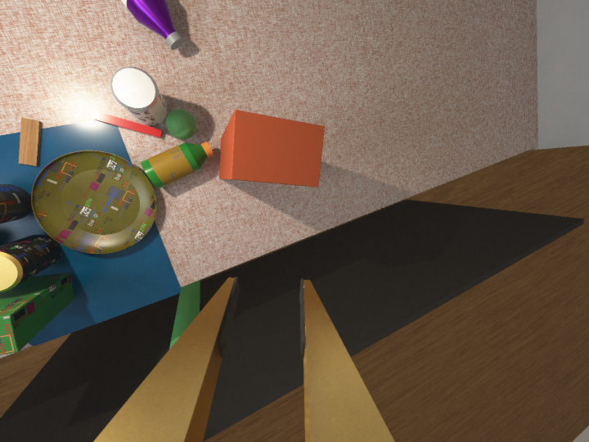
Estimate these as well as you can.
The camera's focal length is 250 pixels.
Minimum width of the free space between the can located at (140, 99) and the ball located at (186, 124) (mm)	6
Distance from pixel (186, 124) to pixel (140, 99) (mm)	94
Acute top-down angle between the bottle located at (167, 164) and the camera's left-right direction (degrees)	26
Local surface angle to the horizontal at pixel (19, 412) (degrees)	90
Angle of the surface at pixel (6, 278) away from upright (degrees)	90
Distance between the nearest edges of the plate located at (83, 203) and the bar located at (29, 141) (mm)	21
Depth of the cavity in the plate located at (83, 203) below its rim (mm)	21
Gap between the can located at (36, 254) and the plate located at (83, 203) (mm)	9
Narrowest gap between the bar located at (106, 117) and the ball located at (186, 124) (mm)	15
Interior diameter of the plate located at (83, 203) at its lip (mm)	197
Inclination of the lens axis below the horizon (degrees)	68
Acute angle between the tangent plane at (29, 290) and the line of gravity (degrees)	0
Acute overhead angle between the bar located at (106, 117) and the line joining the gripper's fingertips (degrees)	12
